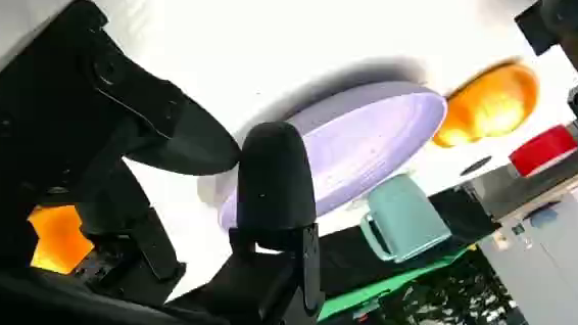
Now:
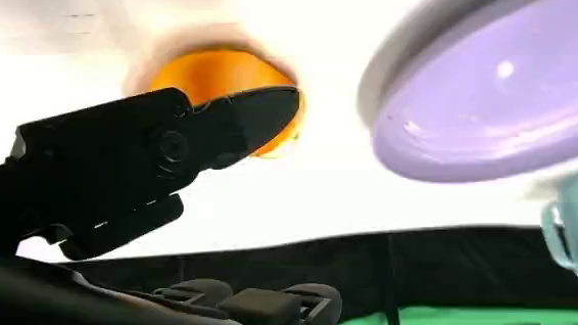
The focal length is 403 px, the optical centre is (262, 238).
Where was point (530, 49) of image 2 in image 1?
[315, 136]
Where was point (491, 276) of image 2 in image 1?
[344, 264]
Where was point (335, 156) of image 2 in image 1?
[192, 232]
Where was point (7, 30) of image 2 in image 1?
out of view
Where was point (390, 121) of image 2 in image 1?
[231, 204]
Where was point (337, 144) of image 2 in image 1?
[191, 225]
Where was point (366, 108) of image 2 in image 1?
[208, 198]
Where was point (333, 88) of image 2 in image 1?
[177, 194]
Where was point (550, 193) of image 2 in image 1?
[364, 203]
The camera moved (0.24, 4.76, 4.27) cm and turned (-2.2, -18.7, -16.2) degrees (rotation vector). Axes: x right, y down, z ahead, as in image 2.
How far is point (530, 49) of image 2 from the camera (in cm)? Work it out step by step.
In image 1: (315, 136)
Lens distortion: small
With the camera's turn undone = (315, 136) rotated by (2.2, 18.7, 16.2) degrees = (494, 148)
Shift in y = 148 - 49 = 99 px
Pixels from centre = 148 - 238 = -90 px
Depth = (focal length * move down - pixels from centre * move ahead) / shift = (403 * 4.76 - (-90) * 4.27) / 99 = (1918.28 - (-384.3)) / 99 = 2302.58 / 99 = 23.3 cm
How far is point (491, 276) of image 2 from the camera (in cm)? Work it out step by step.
In image 1: (344, 264)
Lens distortion: small
With the camera's turn undone = (344, 264) rotated by (2.2, 18.7, 16.2) degrees = (484, 296)
Shift in y = 296 - 276 = 20 px
Pixels from centre = 296 - 238 = 58 px
Depth = (focal length * move down - pixels from centre * move ahead) / shift = (403 * 4.76 - 58 * 4.27) / 20 = (1918.28 - 247.66) / 20 = 1670.62 / 20 = 83.5 cm
